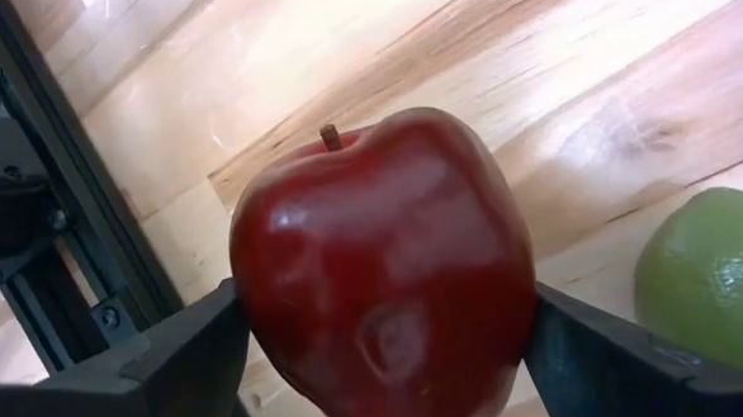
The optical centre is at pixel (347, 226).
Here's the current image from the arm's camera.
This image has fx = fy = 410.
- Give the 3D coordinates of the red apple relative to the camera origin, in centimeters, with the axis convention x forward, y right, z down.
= (7.9, 0.7, 1.0)
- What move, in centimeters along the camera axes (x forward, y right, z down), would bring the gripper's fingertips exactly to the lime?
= (-1.8, 6.9, -0.4)
